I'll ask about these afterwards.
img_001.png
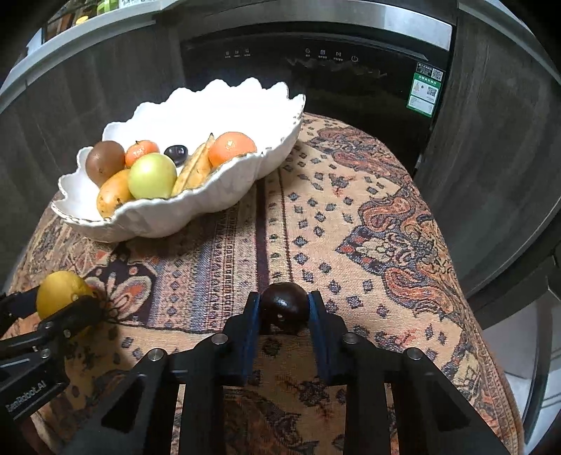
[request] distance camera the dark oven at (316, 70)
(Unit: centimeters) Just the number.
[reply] 28.8
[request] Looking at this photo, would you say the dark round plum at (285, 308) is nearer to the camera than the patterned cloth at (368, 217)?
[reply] Yep.
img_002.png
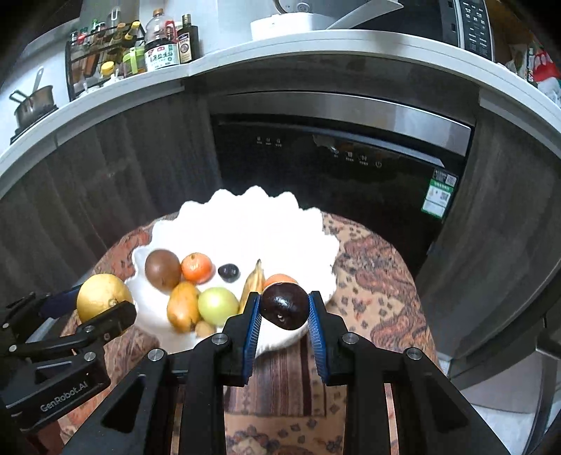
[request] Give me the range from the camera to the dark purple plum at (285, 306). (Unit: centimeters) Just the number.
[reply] 10.7
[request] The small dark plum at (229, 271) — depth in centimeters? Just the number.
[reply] 28.6
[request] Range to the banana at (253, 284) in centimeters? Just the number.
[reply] 26.0
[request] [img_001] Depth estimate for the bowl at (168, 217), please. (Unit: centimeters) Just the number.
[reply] 11.6
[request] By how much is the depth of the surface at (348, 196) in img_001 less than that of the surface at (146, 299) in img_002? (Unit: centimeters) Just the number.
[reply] 5.2
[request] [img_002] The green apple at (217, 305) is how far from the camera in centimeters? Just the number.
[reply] 22.5
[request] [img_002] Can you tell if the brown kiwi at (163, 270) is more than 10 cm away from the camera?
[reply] Yep.
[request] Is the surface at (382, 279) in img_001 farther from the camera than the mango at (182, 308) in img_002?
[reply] Nope.
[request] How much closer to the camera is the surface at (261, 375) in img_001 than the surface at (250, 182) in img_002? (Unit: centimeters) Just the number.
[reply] 46.5
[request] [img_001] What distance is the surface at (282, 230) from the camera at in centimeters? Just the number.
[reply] 16.7
